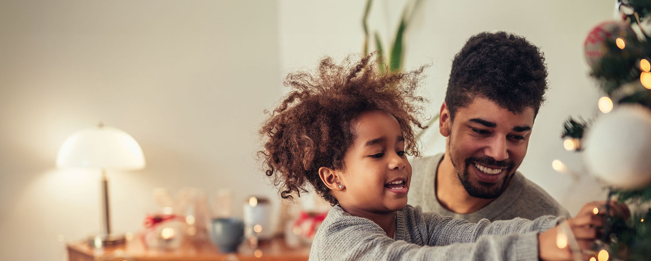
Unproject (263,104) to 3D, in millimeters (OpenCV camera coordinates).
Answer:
(-350, -144, 2902)

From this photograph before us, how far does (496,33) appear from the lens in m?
1.07

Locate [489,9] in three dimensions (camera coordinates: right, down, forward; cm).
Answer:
(56, -41, 180)

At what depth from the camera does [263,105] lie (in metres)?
2.90

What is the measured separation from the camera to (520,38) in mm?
1052

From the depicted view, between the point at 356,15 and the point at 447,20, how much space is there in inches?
28.1

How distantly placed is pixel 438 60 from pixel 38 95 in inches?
83.9

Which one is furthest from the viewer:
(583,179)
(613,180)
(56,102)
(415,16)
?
(56,102)

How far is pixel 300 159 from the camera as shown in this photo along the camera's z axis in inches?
40.3

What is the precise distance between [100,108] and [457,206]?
2244 millimetres

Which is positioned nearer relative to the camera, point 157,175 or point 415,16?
point 415,16

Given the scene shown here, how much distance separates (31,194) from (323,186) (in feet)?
7.60

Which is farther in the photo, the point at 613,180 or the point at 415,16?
the point at 415,16

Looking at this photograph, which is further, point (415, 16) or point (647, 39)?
point (415, 16)

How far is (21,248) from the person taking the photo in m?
2.72

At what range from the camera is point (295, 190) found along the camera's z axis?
1093 millimetres

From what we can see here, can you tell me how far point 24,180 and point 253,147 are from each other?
123 centimetres

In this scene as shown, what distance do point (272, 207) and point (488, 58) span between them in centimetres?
165

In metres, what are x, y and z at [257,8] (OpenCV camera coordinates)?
(-0.38, -0.69, 2.91)

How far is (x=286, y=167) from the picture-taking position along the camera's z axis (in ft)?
3.45

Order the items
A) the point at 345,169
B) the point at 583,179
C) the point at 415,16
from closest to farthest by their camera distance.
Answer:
the point at 583,179
the point at 345,169
the point at 415,16

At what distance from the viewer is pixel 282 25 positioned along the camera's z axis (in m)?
2.92

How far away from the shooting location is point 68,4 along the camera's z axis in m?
2.75
